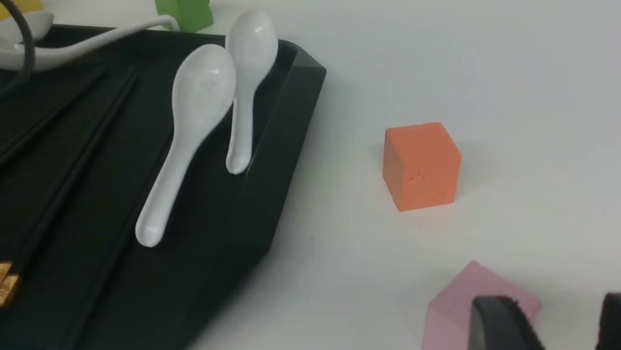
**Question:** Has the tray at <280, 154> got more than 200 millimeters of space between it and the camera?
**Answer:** Yes

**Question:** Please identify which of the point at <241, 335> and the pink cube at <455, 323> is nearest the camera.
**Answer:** The pink cube at <455, 323>

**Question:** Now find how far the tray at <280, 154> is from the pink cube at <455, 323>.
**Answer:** 160 millimeters

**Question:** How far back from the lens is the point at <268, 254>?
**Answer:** 325 millimeters

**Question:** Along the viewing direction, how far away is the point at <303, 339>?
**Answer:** 278 millimeters

